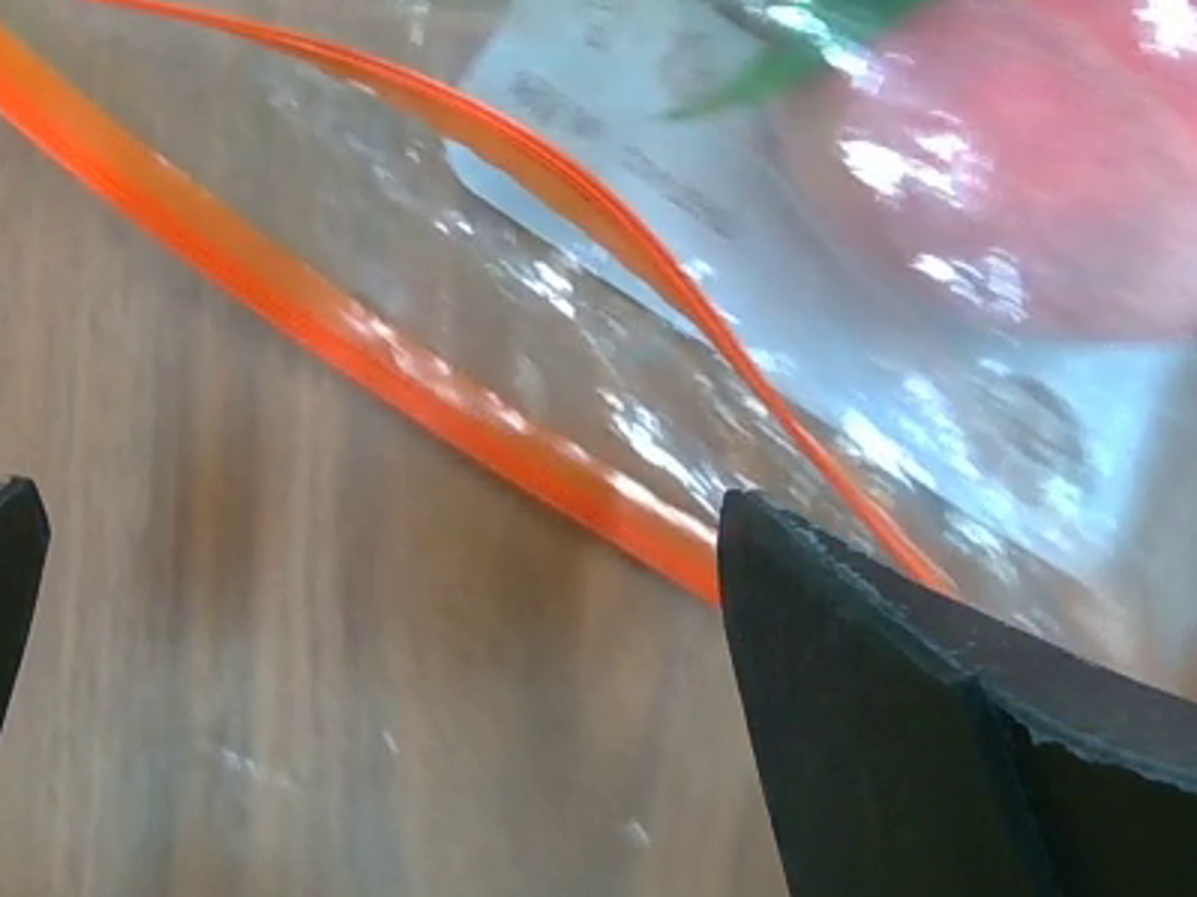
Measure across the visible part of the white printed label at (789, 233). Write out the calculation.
Physical span ≈ 14.1 cm
Endpoints: (504, 24), (1138, 489)
Apparent span = √((1138 - 504)² + (489 - 24)²) = 786 px
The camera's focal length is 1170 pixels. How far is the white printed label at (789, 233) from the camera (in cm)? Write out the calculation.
Distance from the camera = focal length × physical span / apparent span = 1170 × 14.1 / 786 = 21.0 cm
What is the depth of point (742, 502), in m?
0.14
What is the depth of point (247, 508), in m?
0.21
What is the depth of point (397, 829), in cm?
20.9
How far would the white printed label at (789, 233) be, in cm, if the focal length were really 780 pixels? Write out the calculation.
Distance from the camera = focal length × physical span / apparent span = 780 × 14.1 / 786 = 14.0 cm
